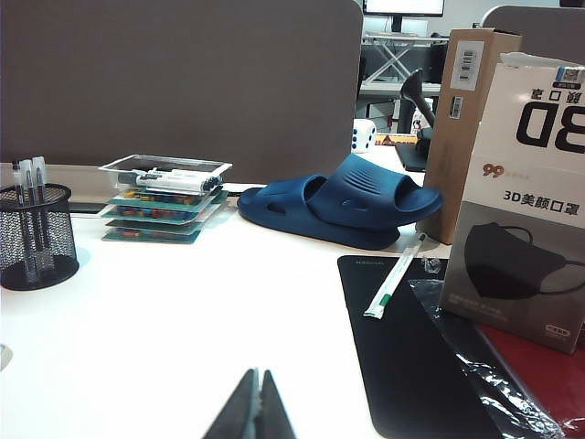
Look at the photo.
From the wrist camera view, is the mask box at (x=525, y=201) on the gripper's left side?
No

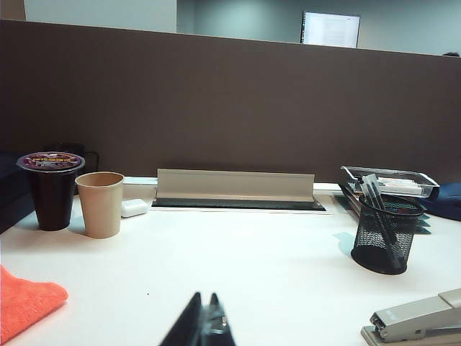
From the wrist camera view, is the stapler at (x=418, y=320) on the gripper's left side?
No

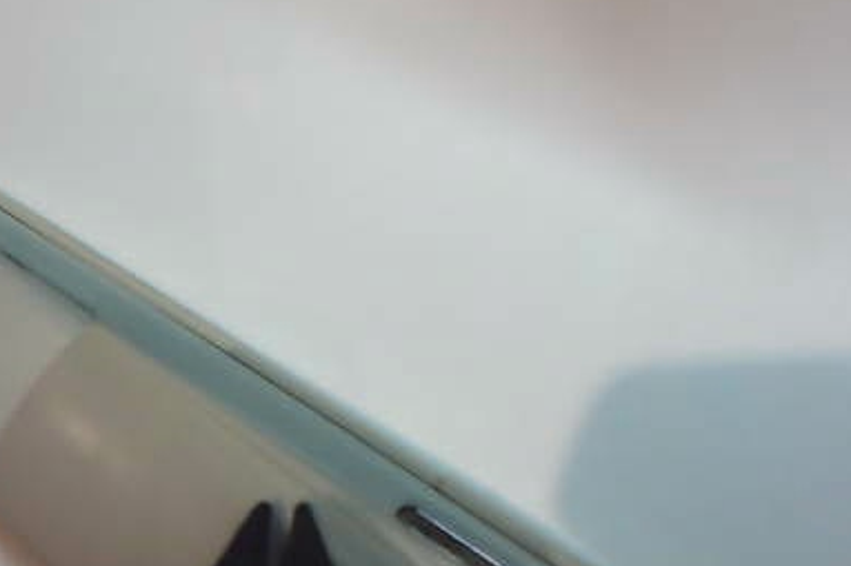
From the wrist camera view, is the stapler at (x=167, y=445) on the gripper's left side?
Yes

